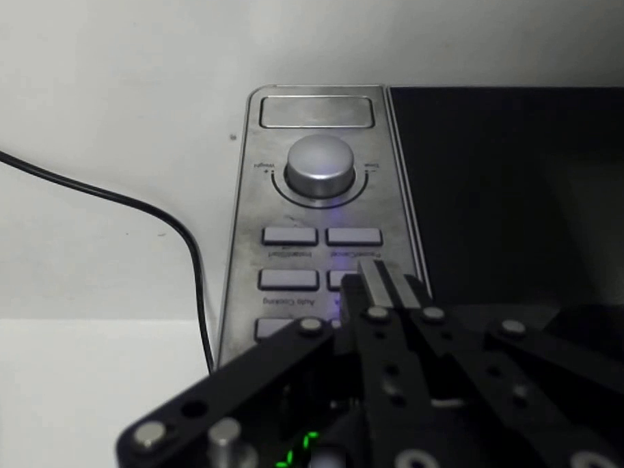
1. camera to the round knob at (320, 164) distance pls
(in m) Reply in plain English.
The distance from the camera to the round knob at (320, 164) is 0.21 m.
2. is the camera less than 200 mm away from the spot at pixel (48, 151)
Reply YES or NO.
NO.
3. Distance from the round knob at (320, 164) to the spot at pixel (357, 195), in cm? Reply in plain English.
The distance from the spot at pixel (357, 195) to the round knob at (320, 164) is 2 cm.
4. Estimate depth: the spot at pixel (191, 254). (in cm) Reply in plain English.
The camera sees the spot at pixel (191, 254) at a depth of 41 cm.
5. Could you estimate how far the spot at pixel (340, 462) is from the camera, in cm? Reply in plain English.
The spot at pixel (340, 462) is at a depth of 8 cm.
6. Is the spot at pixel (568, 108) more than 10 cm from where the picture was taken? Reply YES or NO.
YES.
